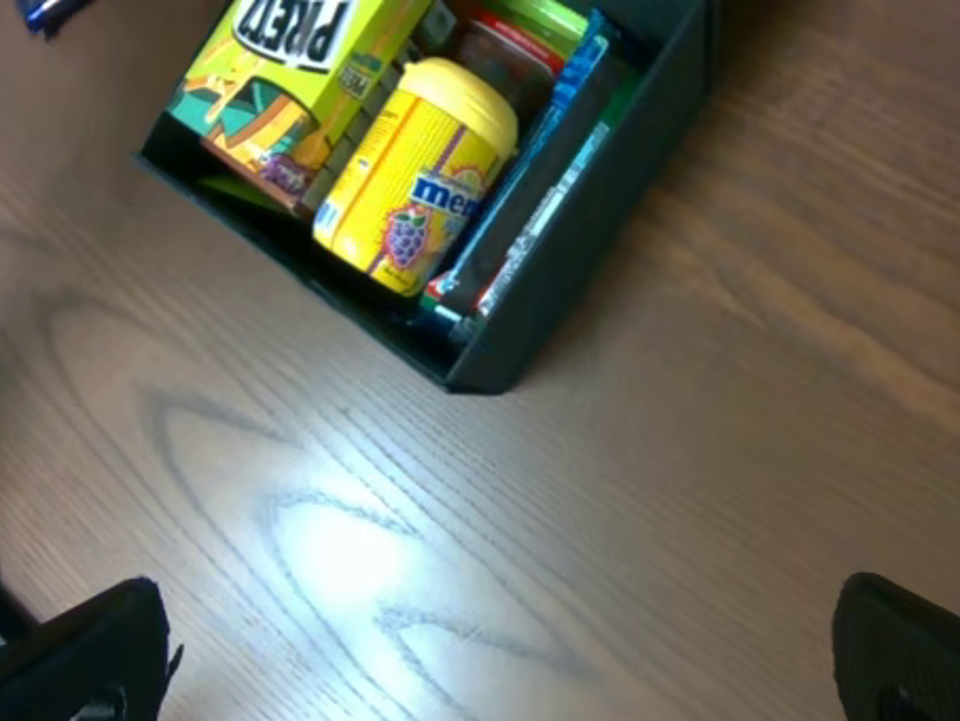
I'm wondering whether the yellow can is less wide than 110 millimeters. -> Yes
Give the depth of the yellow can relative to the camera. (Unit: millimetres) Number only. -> 279
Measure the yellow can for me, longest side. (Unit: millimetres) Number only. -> 92
